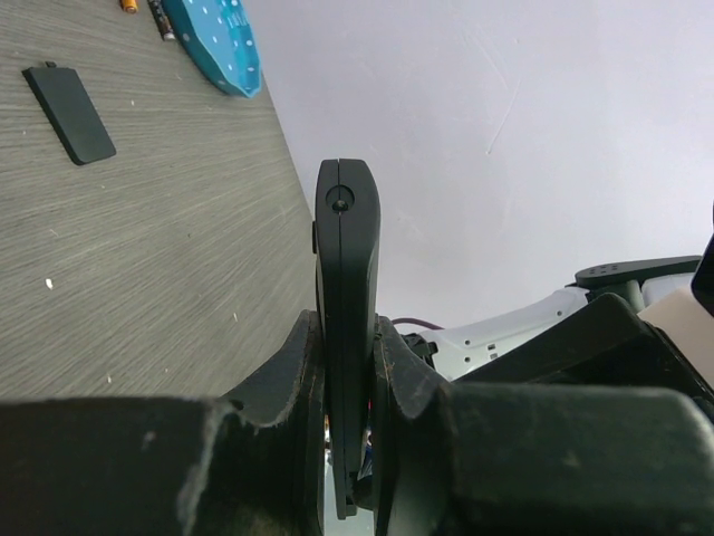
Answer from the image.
the point at <319, 347> depth estimate ... 10.8 cm.
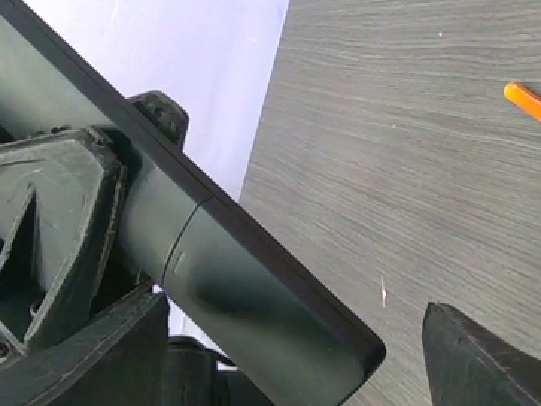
the point at <122, 384> depth estimate ... 11.3 cm.
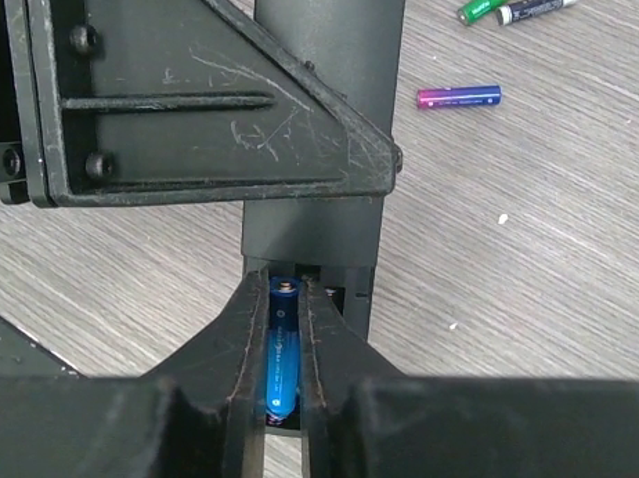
the point at <119, 78> depth estimate ... 12.8 cm.
